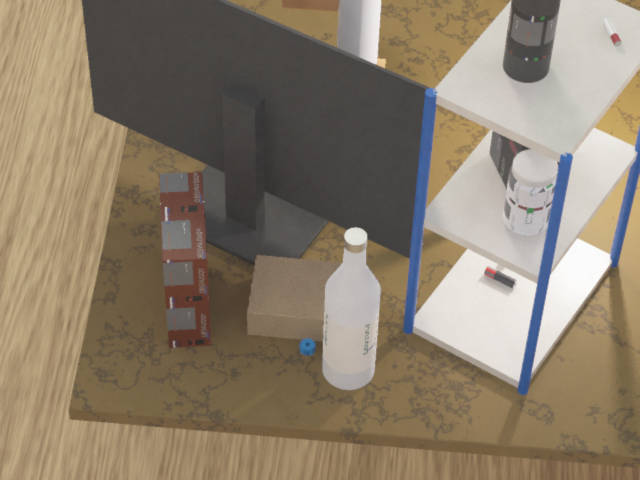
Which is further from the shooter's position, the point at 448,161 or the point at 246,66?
the point at 448,161

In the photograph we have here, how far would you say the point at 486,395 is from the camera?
102.47 inches

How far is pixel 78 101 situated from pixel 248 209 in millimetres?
1582

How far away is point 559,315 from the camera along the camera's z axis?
267.7 centimetres

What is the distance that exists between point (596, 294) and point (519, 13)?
0.64 metres

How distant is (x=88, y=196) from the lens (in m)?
4.05

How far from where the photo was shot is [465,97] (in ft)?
7.49

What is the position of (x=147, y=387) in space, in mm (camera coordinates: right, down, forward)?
(-248, 212, 2599)

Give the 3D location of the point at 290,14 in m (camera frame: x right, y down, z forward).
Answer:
(-0.050, -0.385, 3.095)

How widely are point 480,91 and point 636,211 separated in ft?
2.07

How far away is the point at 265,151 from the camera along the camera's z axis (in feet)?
8.76

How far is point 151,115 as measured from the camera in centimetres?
276.1

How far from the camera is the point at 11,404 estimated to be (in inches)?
145.42

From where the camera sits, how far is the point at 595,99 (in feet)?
7.49

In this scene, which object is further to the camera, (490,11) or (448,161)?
(490,11)

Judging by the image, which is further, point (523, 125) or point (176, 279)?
point (176, 279)

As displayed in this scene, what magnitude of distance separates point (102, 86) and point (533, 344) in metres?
0.78
